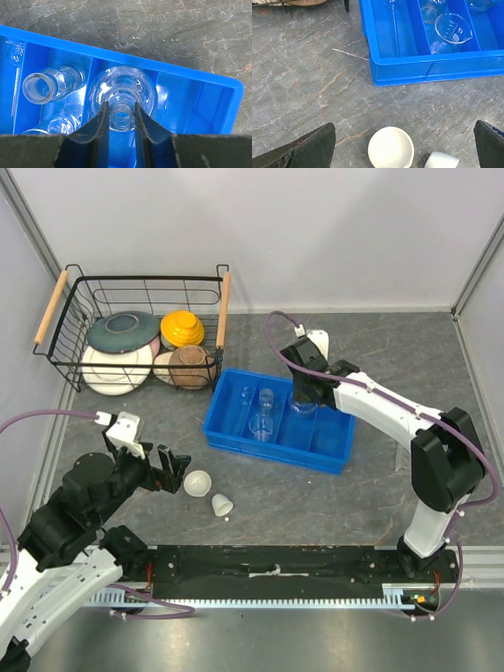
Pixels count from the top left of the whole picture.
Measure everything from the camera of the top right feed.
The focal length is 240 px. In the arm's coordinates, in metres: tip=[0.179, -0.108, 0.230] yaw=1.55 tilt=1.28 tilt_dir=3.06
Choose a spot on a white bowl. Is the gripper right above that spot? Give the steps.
White bowl: at (390, 149)
Where the gripper would land: (380, 166)
Gap right in the image ≈ 0.014 m
Gap up in the image ≈ 0.025 m
Image right, in the arm's axes = (cos(yaw), sin(yaw)) = (cos(1.55), sin(1.55)) = (0.021, 1.000)
Image up, in the arm's axes = (-sin(yaw), cos(yaw)) = (-1.000, 0.021)
Move = gap right · image right + gap up · image up = 0.014 · (0.021, 1.000) + 0.025 · (-1.000, 0.021) = (-0.025, 0.015) m
New position = tip + move = (0.179, -0.108) + (-0.025, 0.015) = (0.154, -0.093) m
Distance to move = √((-0.025)² + 0.015²) = 0.029 m
Lined up (within 0.02 m)? 0.029 ≥ 0.02, so no
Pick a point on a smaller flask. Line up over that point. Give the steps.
Smaller flask: at (436, 1)
Where the gripper would land: (380, 166)
Gap right in the image ≈ 0.081 m
Gap up in the image ≈ 0.267 m
Image right, in the arm's axes = (cos(yaw), sin(yaw)) = (cos(1.55), sin(1.55)) = (0.021, 1.000)
Image up, in the arm's axes = (-sin(yaw), cos(yaw)) = (-1.000, 0.021)
Move = gap right · image right + gap up · image up = 0.081 · (0.021, 1.000) + 0.267 · (-1.000, 0.021) = (-0.265, 0.087) m
New position = tip + move = (0.179, -0.108) + (-0.265, 0.087) = (-0.086, -0.021) m
Distance to move = √((-0.265)² + 0.087²) = 0.279 m
Lined up before the move (within 0.02 m)? 0.279 ≥ 0.02, so no
